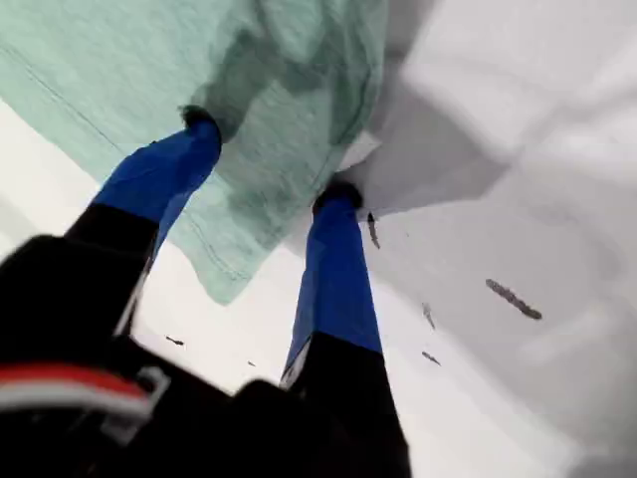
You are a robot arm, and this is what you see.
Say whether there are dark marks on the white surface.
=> Yes, there are several short dark marks on the white surface.
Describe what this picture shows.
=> A gripper with two blue-and-black fingers is reaching down to a pale green cloth on a white surface marked with short dark streaks.
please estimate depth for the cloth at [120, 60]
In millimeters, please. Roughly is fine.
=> 169
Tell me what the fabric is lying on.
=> The fabric is lying on a white surface with some dark marks on it.
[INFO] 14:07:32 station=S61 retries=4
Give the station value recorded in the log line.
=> The station value is S61.
